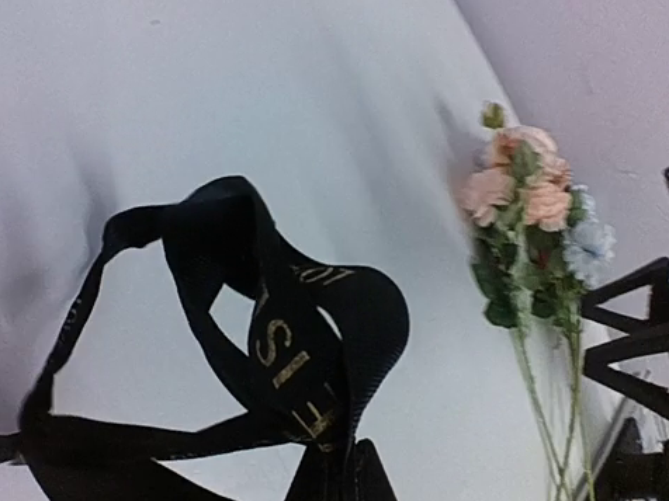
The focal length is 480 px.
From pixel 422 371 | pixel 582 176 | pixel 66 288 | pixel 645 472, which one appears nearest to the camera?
pixel 66 288

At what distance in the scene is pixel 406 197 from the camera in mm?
434

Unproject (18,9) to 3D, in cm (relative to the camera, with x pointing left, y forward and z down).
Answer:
(22.7, 25.9, -16.7)

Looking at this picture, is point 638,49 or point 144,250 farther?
point 638,49

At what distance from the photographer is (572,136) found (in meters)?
0.599

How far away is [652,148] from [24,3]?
698mm

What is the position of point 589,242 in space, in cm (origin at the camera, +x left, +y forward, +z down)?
(-28.5, 48.4, -0.6)

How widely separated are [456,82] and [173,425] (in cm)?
48.9

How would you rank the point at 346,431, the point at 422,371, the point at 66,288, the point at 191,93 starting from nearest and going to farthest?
1. the point at 346,431
2. the point at 66,288
3. the point at 191,93
4. the point at 422,371

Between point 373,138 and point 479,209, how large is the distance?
130 millimetres

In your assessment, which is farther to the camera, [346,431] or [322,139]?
[322,139]

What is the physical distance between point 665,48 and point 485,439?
51.3 cm

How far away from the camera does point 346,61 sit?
17.33 inches

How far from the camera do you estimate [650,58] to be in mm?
484

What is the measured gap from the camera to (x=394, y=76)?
0.477m

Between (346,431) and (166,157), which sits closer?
(346,431)

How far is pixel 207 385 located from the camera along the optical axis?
0.923 feet

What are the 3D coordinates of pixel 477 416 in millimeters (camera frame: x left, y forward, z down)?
(-130, 410, 154)

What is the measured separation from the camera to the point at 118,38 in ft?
0.995

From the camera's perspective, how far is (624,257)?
0.601m

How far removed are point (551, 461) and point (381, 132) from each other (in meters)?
0.402

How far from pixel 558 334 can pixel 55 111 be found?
1.834ft

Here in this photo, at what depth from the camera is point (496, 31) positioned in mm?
619
